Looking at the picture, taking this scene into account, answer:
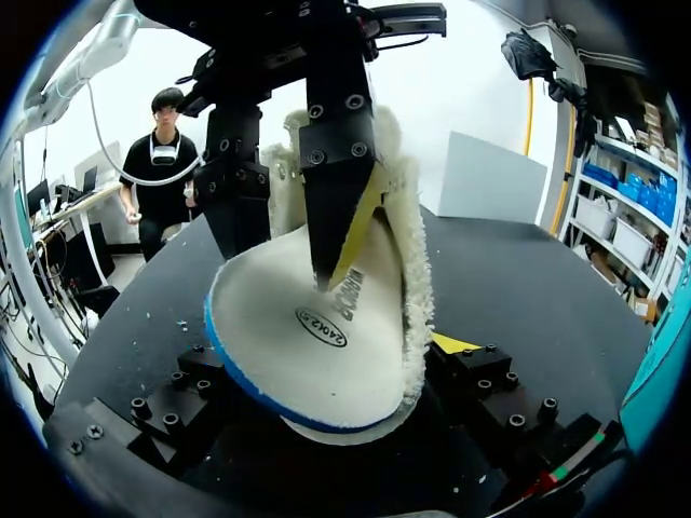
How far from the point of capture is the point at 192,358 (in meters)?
0.063

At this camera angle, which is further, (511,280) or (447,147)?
(447,147)

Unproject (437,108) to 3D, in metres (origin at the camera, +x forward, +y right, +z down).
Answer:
(1.309, 0.675, -1.072)

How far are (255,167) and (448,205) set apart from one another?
329mm

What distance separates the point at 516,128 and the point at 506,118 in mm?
147

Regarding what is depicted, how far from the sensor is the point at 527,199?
13.80 inches

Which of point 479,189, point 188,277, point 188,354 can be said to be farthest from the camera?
point 479,189

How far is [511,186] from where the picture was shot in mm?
331

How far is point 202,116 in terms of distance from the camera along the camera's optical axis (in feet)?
3.912

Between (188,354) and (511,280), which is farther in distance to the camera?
(511,280)

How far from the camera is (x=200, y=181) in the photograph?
0.078m

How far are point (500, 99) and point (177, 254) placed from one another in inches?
86.44

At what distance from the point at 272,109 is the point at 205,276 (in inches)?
60.33

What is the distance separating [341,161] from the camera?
0.060 metres

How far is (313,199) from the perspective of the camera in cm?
6.6

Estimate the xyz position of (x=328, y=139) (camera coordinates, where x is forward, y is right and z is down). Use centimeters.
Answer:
(6.0, -0.5, -3.4)

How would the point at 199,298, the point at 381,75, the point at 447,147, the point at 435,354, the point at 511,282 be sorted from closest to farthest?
the point at 435,354 → the point at 199,298 → the point at 511,282 → the point at 447,147 → the point at 381,75

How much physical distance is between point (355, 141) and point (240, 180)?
0.049 metres

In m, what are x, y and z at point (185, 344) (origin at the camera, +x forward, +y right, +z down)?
(0.109, -0.100, 0.056)

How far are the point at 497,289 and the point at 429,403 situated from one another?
5.45 inches

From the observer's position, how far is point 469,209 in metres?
0.347

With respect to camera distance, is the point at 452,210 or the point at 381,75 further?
the point at 381,75

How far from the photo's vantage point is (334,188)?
0.208ft
